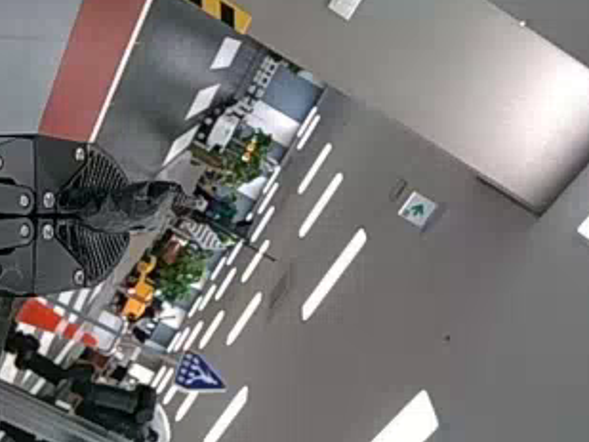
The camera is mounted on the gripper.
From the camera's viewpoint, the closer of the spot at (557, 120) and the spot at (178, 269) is the spot at (557, 120).
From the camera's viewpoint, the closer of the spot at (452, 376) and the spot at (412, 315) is the spot at (452, 376).
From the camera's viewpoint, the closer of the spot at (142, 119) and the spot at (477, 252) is the spot at (477, 252).
